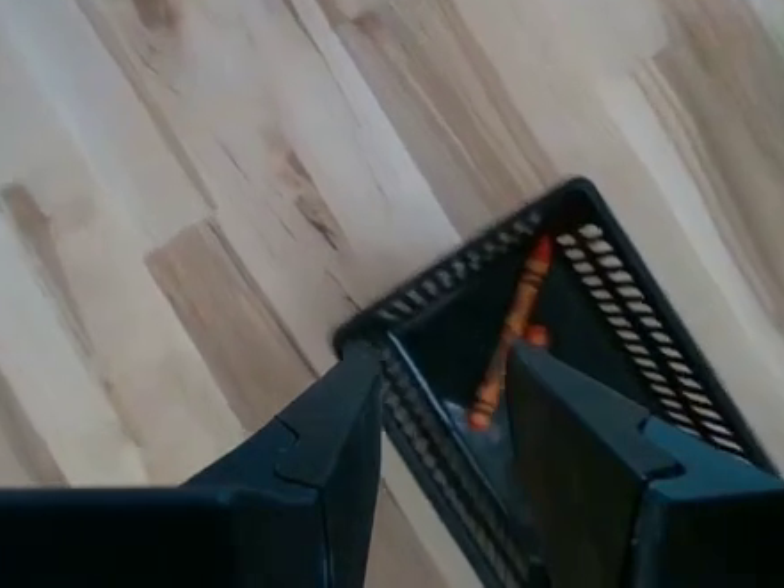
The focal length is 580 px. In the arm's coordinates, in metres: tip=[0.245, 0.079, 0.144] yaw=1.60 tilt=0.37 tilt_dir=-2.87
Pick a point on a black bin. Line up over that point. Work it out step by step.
Black bin: pixel (431, 327)
Where the gripper would land: (452, 309)
Gap right in the picture: about -0.009 m
Gap up in the picture: about -0.009 m
Picture right, in the arm's axes = (cos(yaw), sin(yaw)) = (cos(1.60), sin(1.60)) = (-0.029, 1.000)
Picture up, in the arm's axes = (-sin(yaw), cos(yaw)) = (-1.000, -0.029)
Move = gap right * picture right + gap up * picture up = -0.009 * (-0.029, 1.000) + (-0.009) * (-1.000, -0.029) = (0.009, -0.009) m
Goal = tip + move = (0.245, 0.079) + (0.009, -0.009) = (0.254, 0.070) m
Distance to move = sqrt(0.009^2 + (-0.009)^2) = 0.013 m
Lined up to begin with (within 0.02 m)? 0.013 < 0.02, so yes
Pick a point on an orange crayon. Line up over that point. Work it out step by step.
Orange crayon: pixel (486, 402)
Where the gripper would land: (452, 309)
Gap right in the picture: about 0.016 m
Gap up in the picture: about -0.042 m
Picture right, in the arm's axes = (cos(yaw), sin(yaw)) = (cos(1.60), sin(1.60)) = (-0.029, 1.000)
Picture up, in the arm's axes = (-sin(yaw), cos(yaw)) = (-1.000, -0.029)
Move = gap right * picture right + gap up * picture up = 0.016 * (-0.029, 1.000) + (-0.042) * (-1.000, -0.029) = (0.042, 0.017) m
Goal = tip + move = (0.245, 0.079) + (0.042, 0.017) = (0.287, 0.096) m
Distance to move = sqrt(0.042^2 + 0.017^2) = 0.045 m
Lined up to begin with (within 0.02 m)? 0.045 >= 0.02, so no
